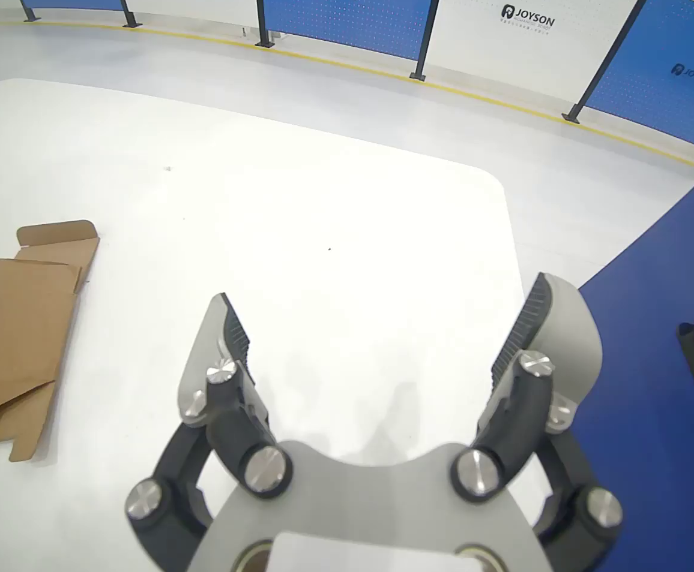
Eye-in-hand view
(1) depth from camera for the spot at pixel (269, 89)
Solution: approximately 2.24 m
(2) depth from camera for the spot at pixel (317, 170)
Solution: approximately 0.42 m
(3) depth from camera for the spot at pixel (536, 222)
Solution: approximately 1.52 m
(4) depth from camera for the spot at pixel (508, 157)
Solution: approximately 1.89 m
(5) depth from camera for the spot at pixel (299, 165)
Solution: approximately 0.43 m
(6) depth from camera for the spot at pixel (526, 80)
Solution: approximately 2.23 m
